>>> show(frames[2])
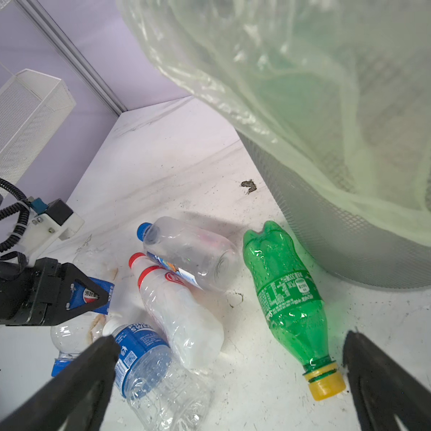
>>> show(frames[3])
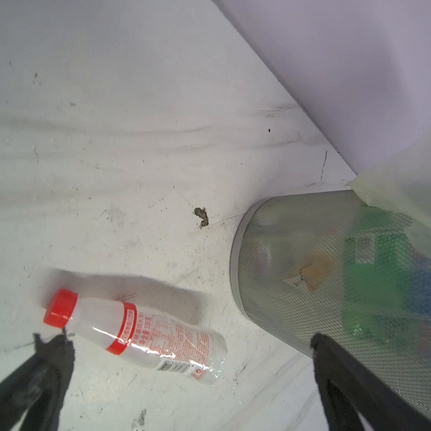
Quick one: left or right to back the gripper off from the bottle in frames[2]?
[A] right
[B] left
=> B
